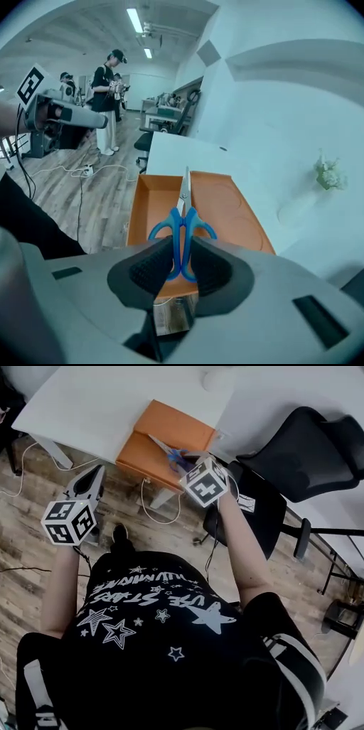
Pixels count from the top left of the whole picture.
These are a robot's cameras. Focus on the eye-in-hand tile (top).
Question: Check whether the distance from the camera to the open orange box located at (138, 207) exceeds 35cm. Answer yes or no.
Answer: No

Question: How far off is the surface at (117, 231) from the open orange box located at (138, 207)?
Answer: Straight line: 92.9cm.

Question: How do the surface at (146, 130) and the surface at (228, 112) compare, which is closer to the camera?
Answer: Pretty sure it's the surface at (228, 112).

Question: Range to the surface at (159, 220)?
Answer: About 23.8cm.

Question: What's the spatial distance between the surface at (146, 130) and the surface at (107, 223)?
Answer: It's about 107.7cm.

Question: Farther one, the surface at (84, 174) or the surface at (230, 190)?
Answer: The surface at (84, 174) sits farther back.

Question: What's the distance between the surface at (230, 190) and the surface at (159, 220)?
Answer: Around 19.8cm.

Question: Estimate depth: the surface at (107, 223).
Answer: Roughly 91.7cm.

